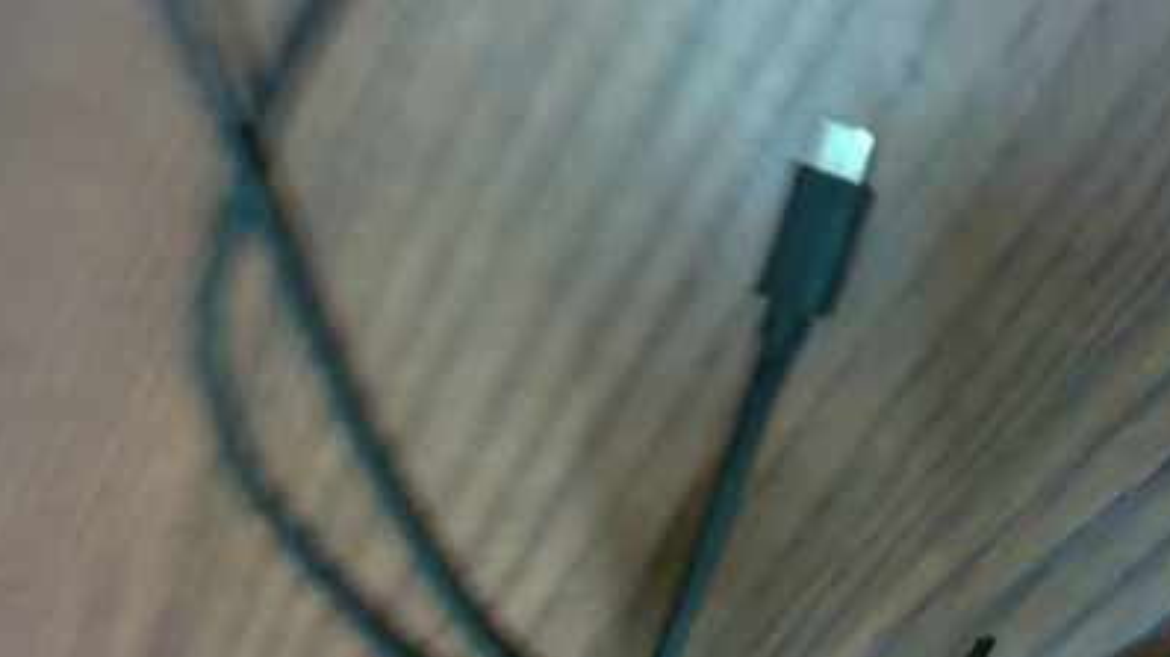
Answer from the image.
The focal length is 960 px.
the connector at (829, 195) longest dimension - 2.9 cm
depth to the connector at (829, 195) - 13.9 cm
the connector at (829, 195) breadth - 1.1 cm
